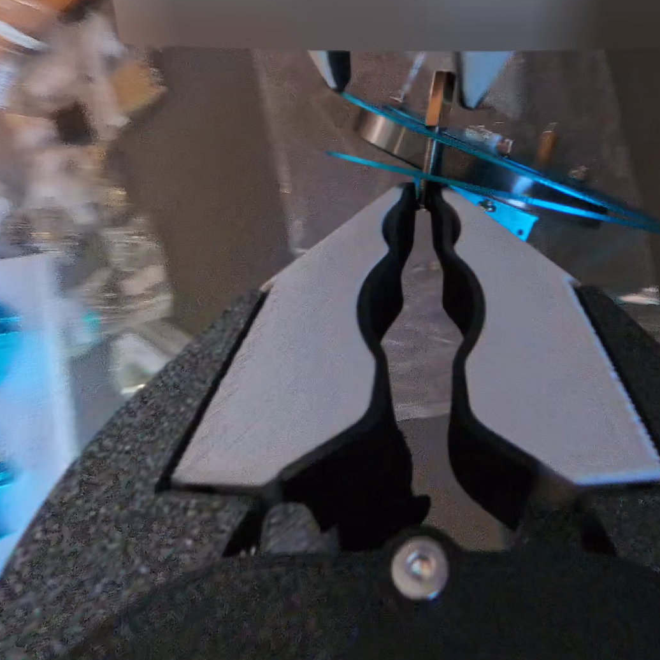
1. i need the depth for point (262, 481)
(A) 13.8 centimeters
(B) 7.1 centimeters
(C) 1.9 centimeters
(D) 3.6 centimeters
B
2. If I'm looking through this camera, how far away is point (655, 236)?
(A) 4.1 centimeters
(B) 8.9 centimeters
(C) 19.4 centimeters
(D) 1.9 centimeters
C
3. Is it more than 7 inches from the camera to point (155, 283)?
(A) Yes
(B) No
A
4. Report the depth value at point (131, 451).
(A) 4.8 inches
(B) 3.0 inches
B
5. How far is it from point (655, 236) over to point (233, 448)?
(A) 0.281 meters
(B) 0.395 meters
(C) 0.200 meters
C
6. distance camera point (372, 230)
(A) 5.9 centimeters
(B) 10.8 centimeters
B
